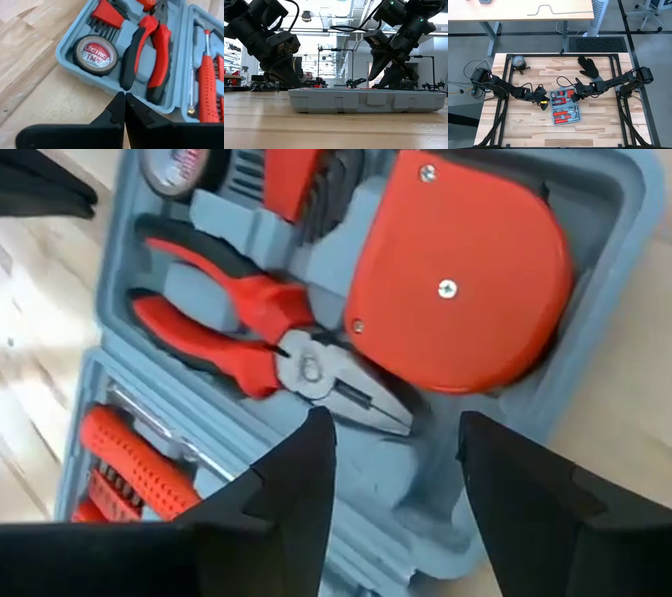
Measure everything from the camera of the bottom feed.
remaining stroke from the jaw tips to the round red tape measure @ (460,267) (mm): 15
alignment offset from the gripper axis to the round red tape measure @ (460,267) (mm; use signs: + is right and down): +14, -39
